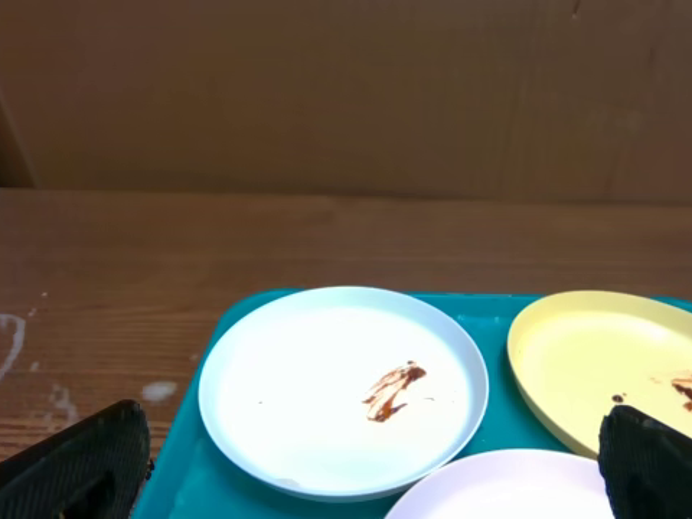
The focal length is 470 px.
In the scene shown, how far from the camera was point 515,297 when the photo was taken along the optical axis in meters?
0.392

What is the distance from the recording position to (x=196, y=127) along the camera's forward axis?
61.6cm

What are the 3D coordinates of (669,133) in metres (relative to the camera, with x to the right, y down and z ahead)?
(0.400, -0.156, 0.551)

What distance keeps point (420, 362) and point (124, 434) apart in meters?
0.271

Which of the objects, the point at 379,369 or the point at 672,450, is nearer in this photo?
the point at 672,450

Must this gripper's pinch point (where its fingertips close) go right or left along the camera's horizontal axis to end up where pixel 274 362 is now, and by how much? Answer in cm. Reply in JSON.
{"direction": "left", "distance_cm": 5.6}

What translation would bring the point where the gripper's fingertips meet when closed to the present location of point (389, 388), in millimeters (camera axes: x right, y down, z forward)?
(26, 54, 224)

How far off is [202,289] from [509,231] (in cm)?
34.2

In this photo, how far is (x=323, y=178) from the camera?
2.061 ft

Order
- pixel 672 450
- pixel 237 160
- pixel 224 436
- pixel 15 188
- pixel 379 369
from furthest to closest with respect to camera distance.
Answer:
1. pixel 15 188
2. pixel 237 160
3. pixel 379 369
4. pixel 224 436
5. pixel 672 450

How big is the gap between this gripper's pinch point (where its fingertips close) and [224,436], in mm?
204

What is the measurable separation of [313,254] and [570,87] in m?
0.358

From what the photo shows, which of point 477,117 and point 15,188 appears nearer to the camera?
point 477,117

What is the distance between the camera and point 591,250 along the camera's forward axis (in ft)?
1.629

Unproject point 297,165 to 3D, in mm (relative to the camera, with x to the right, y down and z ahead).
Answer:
(-62, -124, 623)

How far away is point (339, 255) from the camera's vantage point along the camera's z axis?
492 millimetres

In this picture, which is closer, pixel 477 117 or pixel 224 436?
pixel 224 436

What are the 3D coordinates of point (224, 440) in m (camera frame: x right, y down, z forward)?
(-0.069, 0.103, 0.269)

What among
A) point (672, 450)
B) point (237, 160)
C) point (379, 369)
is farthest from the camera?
point (237, 160)

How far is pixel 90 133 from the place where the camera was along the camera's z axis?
643 mm

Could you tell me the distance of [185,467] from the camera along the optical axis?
0.269 metres

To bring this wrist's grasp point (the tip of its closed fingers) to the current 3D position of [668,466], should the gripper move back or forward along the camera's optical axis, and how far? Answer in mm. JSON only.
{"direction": "back", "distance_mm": 24}

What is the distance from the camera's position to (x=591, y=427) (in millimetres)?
286

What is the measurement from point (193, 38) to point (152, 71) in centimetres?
7.2

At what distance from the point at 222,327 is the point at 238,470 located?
0.128 meters

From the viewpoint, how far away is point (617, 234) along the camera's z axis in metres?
0.530

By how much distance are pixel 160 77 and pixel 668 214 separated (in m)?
0.666
